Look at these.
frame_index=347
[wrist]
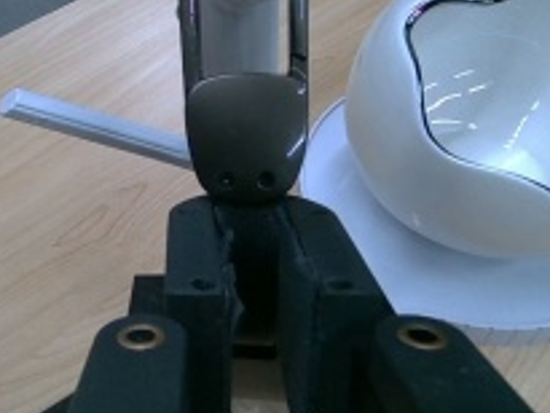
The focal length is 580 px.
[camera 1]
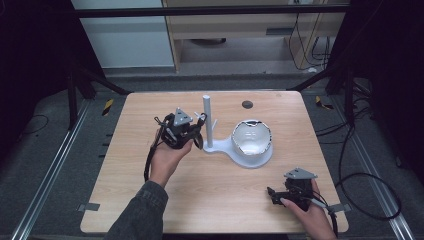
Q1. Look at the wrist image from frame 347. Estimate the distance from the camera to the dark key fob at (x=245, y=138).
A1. About 0.113 m.

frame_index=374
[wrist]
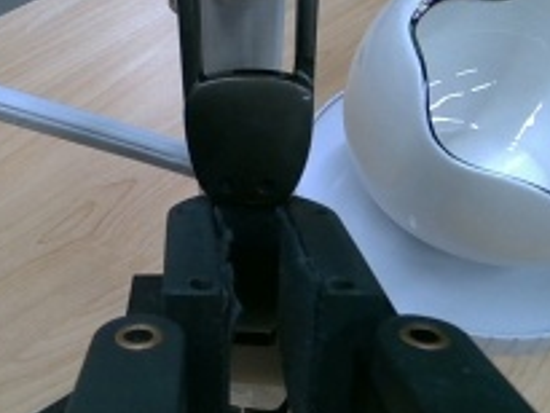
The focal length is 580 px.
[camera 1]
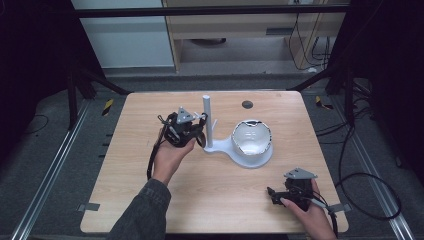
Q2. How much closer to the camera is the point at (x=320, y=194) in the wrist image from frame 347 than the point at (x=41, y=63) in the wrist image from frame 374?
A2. 0.053 m.

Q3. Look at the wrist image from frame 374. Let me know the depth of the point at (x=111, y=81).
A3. About 0.353 m.

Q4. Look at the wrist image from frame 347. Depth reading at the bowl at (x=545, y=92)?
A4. About 0.301 m.

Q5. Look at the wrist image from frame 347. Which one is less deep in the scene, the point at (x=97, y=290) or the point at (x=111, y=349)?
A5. The point at (x=111, y=349).

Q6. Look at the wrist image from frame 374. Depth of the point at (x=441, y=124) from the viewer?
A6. About 0.299 m.

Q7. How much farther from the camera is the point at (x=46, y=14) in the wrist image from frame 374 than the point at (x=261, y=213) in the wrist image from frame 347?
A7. 0.276 m.

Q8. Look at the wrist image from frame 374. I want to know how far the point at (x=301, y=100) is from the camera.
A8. About 0.102 m.

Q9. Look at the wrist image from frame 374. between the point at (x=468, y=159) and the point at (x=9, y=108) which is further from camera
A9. The point at (x=468, y=159).

